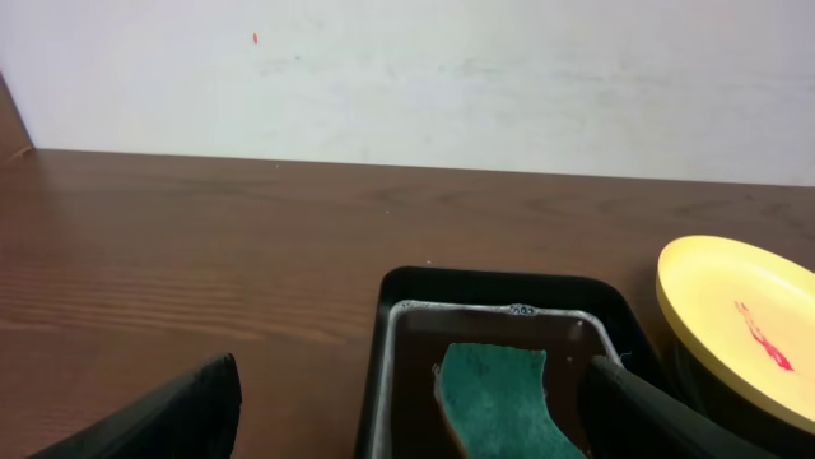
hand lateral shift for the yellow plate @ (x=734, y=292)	Right 27.4 cm
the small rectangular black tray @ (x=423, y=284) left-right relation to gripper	Right
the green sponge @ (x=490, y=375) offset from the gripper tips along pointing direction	12.4 cm
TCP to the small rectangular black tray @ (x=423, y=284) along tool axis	21.3 cm
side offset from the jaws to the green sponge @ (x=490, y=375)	Right 5.1 cm
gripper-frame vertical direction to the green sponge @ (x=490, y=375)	Down
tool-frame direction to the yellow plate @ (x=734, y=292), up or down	Down
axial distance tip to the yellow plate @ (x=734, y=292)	21.8 cm
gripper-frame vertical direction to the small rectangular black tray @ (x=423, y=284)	Down
